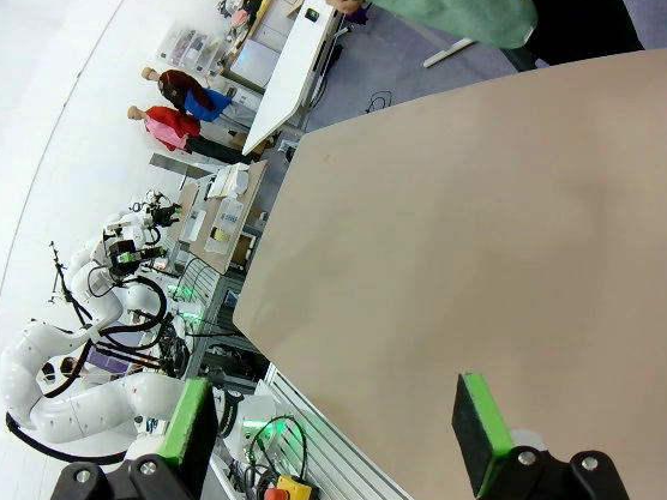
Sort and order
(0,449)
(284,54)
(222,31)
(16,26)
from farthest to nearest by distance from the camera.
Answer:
1. (222,31)
2. (16,26)
3. (0,449)
4. (284,54)

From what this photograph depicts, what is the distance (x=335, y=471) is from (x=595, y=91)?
81.5 centimetres

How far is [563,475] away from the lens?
0.292ft

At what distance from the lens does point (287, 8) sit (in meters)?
3.836

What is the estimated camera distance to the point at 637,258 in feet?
1.149

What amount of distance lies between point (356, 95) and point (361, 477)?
10.135 ft

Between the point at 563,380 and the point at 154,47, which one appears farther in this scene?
the point at 154,47

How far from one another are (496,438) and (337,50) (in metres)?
4.614

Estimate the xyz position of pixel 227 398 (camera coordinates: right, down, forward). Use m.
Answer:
(-0.269, 0.377, 1.038)

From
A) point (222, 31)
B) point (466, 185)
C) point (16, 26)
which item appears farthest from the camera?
point (222, 31)

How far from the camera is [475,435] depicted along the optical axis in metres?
0.111

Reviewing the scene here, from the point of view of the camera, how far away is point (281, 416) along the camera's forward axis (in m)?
1.036

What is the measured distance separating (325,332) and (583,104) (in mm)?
564

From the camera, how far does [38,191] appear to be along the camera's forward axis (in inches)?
152.10

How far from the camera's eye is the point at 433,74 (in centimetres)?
248.1

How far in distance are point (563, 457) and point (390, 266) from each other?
408 millimetres

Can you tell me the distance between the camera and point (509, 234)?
50.4 centimetres

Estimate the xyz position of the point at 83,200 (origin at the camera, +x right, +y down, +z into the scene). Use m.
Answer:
(-2.689, -0.553, 4.144)

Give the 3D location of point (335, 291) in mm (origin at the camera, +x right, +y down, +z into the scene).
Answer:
(4, 77, 802)

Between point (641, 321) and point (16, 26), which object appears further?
point (16, 26)

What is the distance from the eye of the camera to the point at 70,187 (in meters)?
4.047

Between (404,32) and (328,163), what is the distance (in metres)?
2.540
